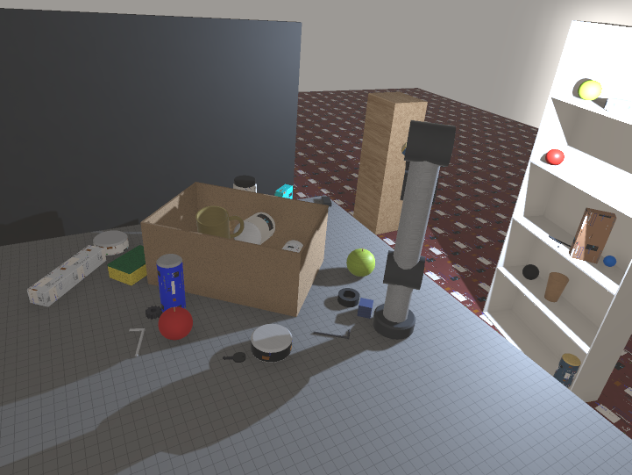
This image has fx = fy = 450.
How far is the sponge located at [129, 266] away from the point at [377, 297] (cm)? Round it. 61 cm
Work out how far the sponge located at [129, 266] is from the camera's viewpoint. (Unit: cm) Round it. 111 cm
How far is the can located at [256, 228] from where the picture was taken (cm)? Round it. 111 cm
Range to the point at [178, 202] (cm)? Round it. 118 cm
